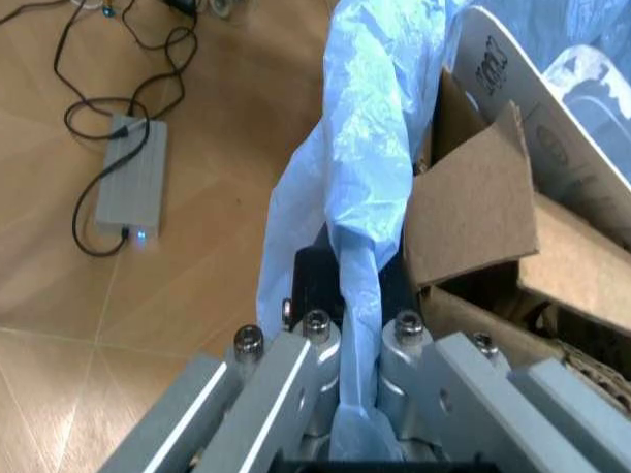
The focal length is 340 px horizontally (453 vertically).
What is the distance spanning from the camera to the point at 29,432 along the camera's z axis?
62.2 cm

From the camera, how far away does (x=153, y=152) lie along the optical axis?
34.45 inches

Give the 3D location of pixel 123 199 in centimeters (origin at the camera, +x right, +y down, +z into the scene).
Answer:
(-46.4, -6.6, 80.3)

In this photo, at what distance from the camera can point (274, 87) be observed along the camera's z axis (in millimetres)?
1162

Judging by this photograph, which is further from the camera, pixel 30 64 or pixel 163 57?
pixel 163 57

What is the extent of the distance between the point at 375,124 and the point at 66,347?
0.817 meters

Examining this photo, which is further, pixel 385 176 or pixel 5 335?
pixel 5 335

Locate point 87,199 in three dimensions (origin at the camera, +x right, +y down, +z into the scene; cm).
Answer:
(-55.6, -6.7, 80.9)

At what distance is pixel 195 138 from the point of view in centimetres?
97.8

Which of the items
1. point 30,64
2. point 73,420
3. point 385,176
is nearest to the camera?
point 385,176

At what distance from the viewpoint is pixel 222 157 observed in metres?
0.987

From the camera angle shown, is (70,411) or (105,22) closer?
(70,411)

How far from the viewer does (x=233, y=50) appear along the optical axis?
45.66 inches

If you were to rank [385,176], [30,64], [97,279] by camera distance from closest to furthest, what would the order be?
[385,176], [97,279], [30,64]

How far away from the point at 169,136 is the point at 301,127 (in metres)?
0.414

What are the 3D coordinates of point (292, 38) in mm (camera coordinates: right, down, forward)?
(-88, -570, 1288)

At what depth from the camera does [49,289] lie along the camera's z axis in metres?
0.714

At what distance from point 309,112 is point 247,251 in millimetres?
476

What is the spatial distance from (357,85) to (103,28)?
119.6 centimetres

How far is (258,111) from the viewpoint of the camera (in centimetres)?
109.9

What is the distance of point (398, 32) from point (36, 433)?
82.0cm

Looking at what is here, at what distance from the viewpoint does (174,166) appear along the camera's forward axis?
922 mm

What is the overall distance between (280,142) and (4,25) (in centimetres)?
77.6
